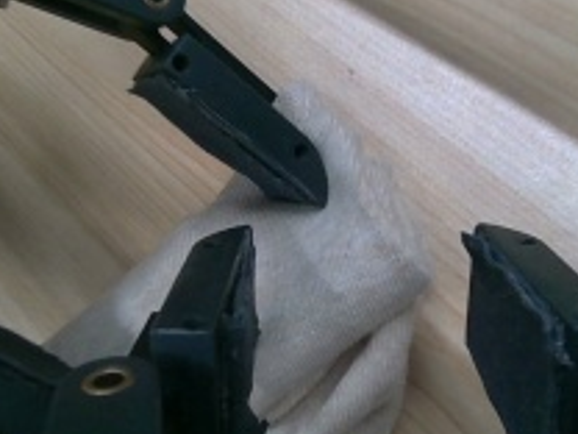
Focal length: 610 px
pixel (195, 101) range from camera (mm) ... 108
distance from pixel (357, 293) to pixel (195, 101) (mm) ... 45
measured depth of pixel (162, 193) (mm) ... 161
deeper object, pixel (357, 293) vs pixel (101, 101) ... pixel (101, 101)
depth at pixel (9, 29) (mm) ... 195
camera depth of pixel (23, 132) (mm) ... 180
